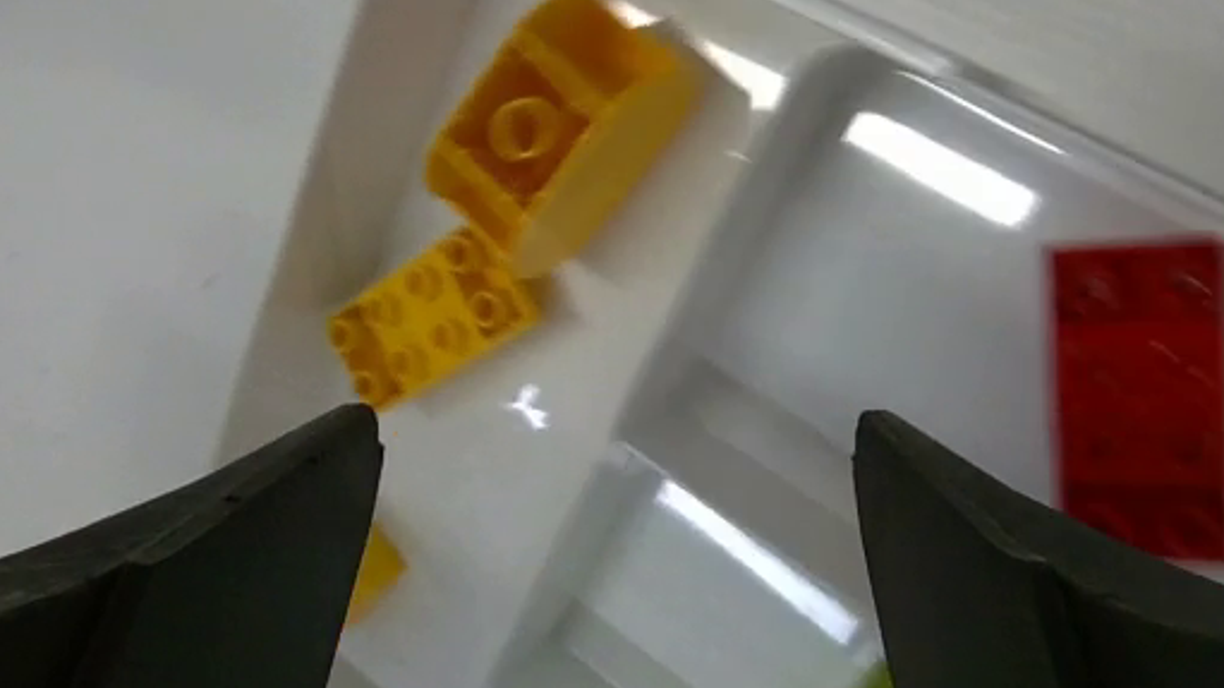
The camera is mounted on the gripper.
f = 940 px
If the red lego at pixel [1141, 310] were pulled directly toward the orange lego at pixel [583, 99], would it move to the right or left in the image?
left
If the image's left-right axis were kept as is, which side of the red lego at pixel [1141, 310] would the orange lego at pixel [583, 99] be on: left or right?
left
